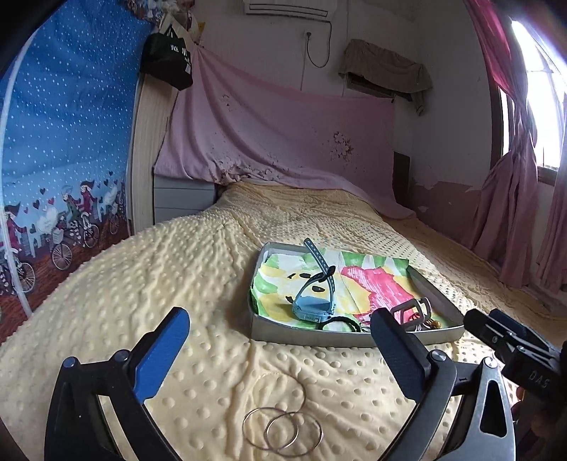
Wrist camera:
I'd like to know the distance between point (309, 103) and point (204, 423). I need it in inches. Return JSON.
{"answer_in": 70.9}
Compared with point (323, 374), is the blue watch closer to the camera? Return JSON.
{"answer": false}
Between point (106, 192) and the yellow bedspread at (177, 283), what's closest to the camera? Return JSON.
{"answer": "yellow bedspread at (177, 283)"}
